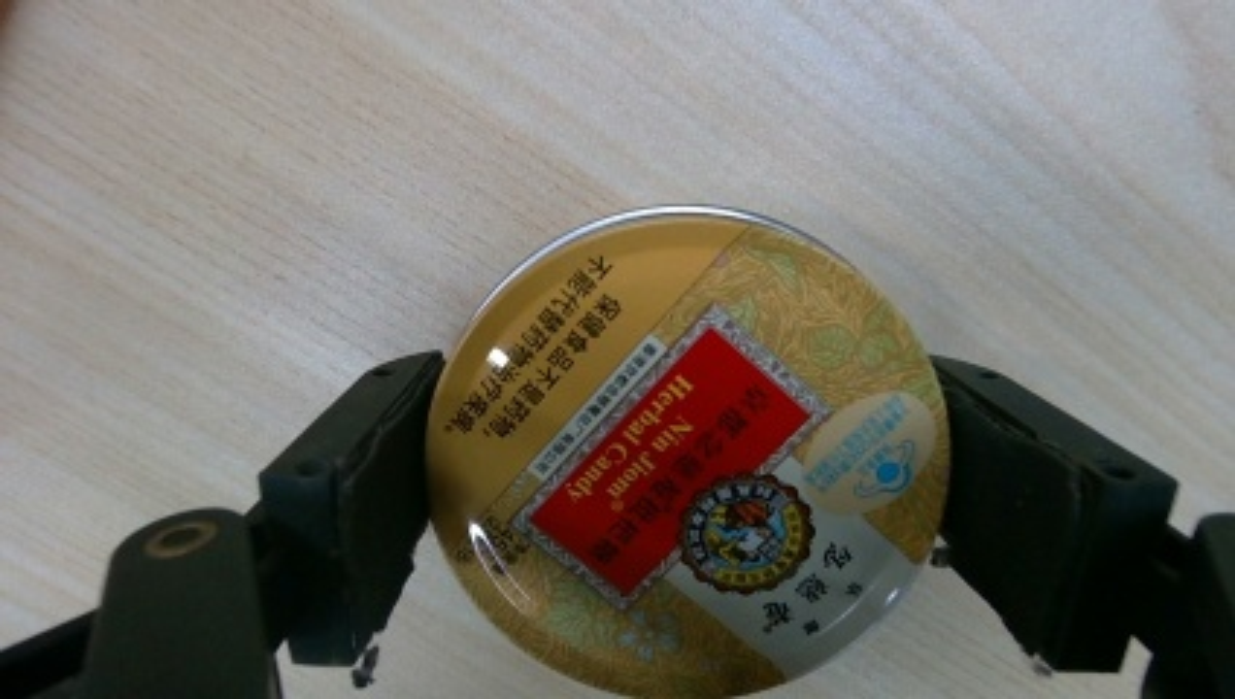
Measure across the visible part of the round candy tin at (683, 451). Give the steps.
Real size: about 6.0 cm
Edges: (429, 451), (948, 451)
Size in the image = 948 - 429 = 519 px
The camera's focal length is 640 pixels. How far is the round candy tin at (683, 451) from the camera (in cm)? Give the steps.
Depth = focal length * real size / size in the image = 640 * 6.0 / 519 = 7.4 cm
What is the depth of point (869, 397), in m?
0.070
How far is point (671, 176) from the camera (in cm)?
9.9
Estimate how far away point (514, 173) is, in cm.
9.9
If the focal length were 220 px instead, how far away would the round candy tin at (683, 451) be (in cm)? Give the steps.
Depth = focal length * real size / size in the image = 220 * 6.0 / 519 = 2.5 cm
